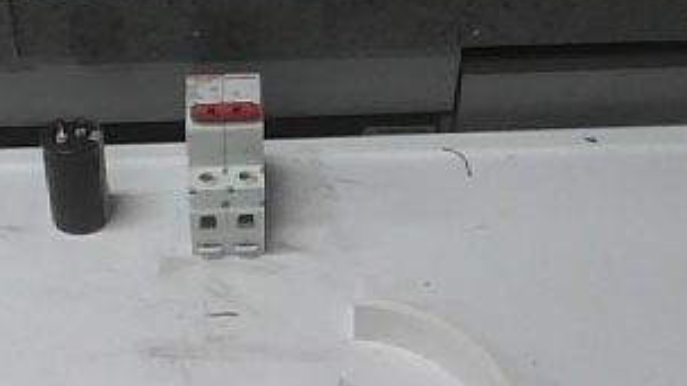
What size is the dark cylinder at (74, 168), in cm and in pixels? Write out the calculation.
True span ≈ 5.6 cm
Edge pixels: (70, 121), (81, 233)
Apparent span = √((81 - 70)² + (233 - 121)²) = 113 px
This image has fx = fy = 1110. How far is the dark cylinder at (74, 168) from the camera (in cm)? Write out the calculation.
Depth = focal length × true span / apparent span = 1110 × 5.6 / 113 = 55.0 cm
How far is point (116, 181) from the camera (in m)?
0.574
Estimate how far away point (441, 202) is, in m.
0.552
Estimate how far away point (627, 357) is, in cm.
47.0
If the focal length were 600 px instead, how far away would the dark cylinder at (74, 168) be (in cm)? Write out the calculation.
Depth = focal length × true span / apparent span = 600 × 5.6 / 113 = 29.7 cm
